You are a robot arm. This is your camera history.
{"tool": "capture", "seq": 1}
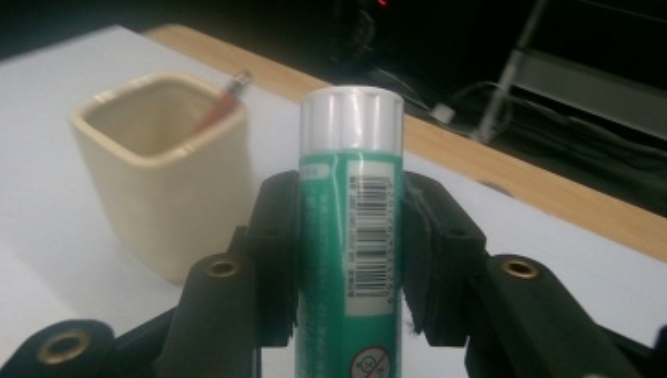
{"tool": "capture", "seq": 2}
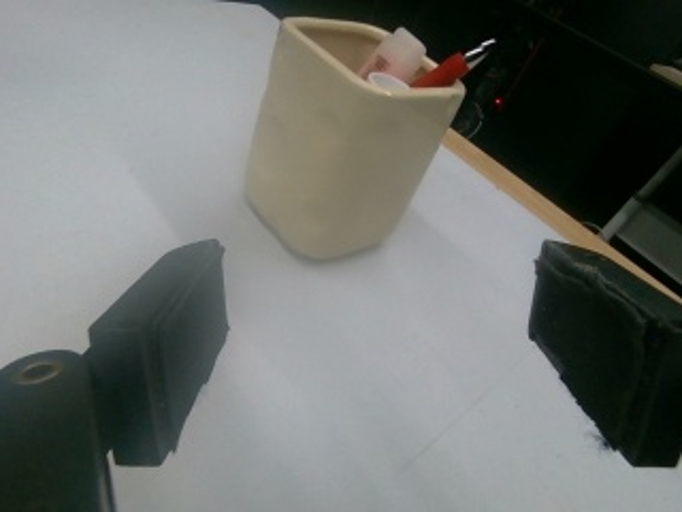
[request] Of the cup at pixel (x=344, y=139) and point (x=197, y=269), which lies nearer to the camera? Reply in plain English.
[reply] For the cup at pixel (x=344, y=139) versus point (x=197, y=269), closer to the camera is point (x=197, y=269).
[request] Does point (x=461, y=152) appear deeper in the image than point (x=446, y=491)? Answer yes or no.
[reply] yes
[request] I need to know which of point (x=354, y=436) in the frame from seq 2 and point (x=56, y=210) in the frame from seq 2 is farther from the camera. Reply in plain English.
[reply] Of the two, point (x=354, y=436) in the frame from seq 2 and point (x=56, y=210) in the frame from seq 2, the farther is point (x=56, y=210) in the frame from seq 2.
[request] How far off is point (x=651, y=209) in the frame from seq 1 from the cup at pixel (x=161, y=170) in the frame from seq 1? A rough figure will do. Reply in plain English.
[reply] Taking depth into account, the cup at pixel (x=161, y=170) in the frame from seq 1 and point (x=651, y=209) in the frame from seq 1 are 69 in apart.
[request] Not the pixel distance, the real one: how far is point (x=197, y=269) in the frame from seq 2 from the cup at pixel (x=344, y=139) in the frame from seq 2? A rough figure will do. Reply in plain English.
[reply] The real-world distance between point (x=197, y=269) in the frame from seq 2 and the cup at pixel (x=344, y=139) in the frame from seq 2 is approximately 6 in.
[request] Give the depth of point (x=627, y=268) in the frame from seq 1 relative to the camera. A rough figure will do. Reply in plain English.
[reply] Judging by eye, point (x=627, y=268) in the frame from seq 1 is 13 in from the camera.
